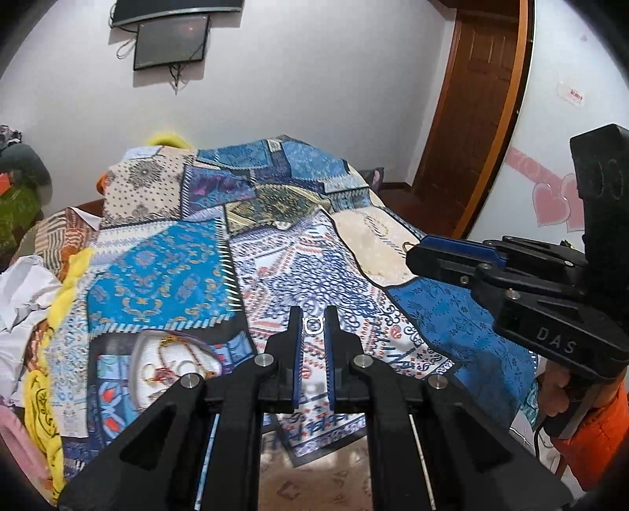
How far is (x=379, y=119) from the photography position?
165.6 centimetres

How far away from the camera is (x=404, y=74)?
144.1 cm

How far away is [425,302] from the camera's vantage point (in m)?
0.275

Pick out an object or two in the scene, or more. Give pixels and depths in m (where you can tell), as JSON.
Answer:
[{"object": "orange sleeve", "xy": [597, 432]}, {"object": "wooden door", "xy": [472, 98], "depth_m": 1.303}, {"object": "small silver ring", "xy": [313, 333]}, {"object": "gold ring", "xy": [408, 247]}, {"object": "patterned bedspread", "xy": [165, 267], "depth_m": 0.297}, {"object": "purple-rimmed white dish", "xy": [135, 362], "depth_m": 0.170}]

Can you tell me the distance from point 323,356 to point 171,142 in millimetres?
1435

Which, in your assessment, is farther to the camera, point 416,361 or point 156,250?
point 156,250

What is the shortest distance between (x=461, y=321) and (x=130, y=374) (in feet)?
1.236

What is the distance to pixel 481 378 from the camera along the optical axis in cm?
17.4

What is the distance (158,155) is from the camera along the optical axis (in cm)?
55.6

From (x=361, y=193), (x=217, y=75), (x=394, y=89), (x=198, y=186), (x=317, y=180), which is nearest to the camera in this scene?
(x=198, y=186)

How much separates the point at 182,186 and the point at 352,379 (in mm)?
630

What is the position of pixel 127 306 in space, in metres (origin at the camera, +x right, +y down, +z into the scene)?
(-0.234, 0.065, 0.228)

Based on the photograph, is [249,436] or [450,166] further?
[450,166]

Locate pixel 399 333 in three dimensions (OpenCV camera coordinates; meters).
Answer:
(0.089, 0.085, 0.236)

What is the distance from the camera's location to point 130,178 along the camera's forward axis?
1.499 feet

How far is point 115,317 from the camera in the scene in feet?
0.681

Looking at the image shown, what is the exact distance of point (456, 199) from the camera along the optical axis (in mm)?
1685

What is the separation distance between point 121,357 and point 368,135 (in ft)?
6.502
